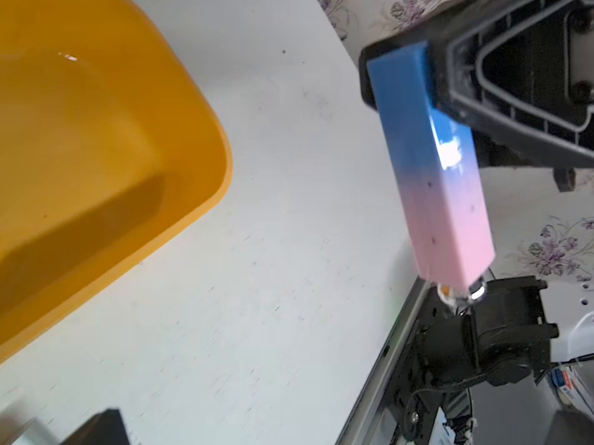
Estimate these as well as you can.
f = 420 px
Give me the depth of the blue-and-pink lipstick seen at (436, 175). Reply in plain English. That's 4.7 inches.
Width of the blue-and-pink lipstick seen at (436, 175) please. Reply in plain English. About 1.0 inches across.
